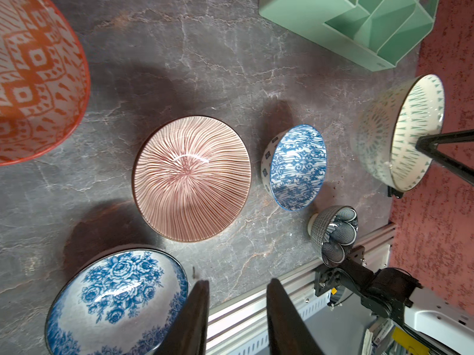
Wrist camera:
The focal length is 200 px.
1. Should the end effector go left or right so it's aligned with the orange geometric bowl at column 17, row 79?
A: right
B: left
B
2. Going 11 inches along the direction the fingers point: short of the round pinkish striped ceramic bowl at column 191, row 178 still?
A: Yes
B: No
B
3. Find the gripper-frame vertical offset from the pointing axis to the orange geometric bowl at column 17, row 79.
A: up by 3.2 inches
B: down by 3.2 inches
A
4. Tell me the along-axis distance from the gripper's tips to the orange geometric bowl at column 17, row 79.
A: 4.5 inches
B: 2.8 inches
A
